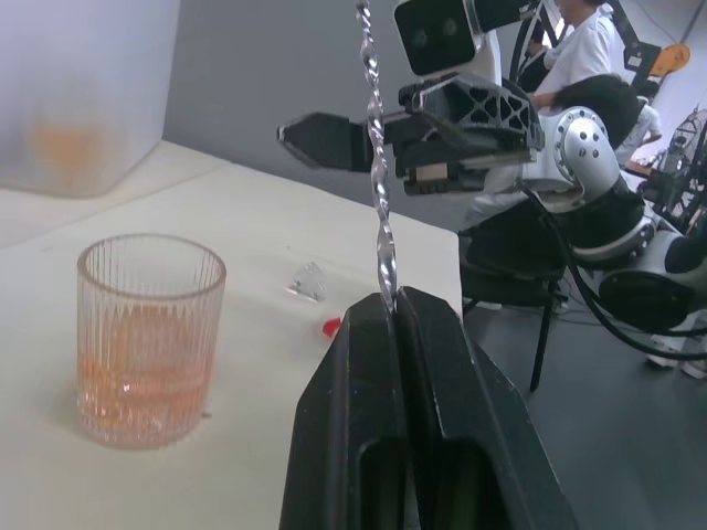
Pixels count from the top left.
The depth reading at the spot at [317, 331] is 0.367 m.
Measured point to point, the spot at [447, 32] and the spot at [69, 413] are 0.293 m apart.
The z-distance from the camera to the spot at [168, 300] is 0.199 m.
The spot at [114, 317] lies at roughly 0.201 m from the camera.
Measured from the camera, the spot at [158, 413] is 0.223 m away.
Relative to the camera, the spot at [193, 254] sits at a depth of 0.254 m.
